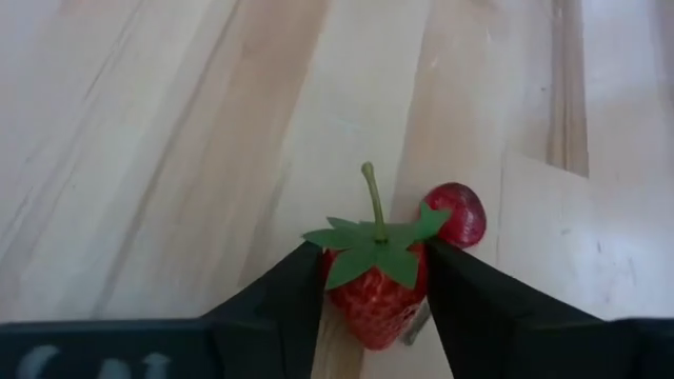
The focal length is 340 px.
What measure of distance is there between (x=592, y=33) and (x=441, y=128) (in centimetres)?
11.1

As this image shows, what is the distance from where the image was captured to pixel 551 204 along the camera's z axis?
134mm

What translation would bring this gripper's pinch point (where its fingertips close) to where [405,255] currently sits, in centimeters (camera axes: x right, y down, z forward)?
(0.8, -0.2, -1.5)

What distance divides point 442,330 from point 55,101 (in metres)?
0.133

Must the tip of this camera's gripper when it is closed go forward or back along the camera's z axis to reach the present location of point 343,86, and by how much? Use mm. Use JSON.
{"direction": "forward", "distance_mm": 20}

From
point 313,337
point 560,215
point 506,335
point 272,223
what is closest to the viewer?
point 506,335

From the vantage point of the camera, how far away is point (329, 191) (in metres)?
0.116

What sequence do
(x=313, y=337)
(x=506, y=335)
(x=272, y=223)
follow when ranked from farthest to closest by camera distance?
(x=272, y=223) → (x=313, y=337) → (x=506, y=335)

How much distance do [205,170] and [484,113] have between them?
11.1cm

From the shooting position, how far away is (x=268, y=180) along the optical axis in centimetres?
11.2

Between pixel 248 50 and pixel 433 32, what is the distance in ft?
0.261

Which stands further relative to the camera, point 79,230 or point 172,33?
point 172,33

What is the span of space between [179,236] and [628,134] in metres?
0.193

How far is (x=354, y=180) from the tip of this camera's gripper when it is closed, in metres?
0.026

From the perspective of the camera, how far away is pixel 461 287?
7.7 cm

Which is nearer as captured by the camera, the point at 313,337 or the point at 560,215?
the point at 313,337

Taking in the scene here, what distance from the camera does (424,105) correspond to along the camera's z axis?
0.443 feet

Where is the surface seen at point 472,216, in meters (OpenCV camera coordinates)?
(0.042, 0.008, 0.108)

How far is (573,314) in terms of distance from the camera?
0.193 feet

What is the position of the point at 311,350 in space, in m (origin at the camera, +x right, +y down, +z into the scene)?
(-0.007, 0.038, 0.082)

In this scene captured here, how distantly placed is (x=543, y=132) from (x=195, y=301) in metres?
0.148

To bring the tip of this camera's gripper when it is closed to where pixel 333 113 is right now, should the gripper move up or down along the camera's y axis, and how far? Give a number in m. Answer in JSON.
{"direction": "up", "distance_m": 0.048}

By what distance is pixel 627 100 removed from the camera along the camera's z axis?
6.38 inches

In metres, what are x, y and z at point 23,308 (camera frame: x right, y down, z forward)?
(-0.082, 0.030, 0.088)

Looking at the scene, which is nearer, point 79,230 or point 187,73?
point 79,230

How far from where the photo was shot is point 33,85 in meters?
0.105

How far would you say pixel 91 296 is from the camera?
92mm
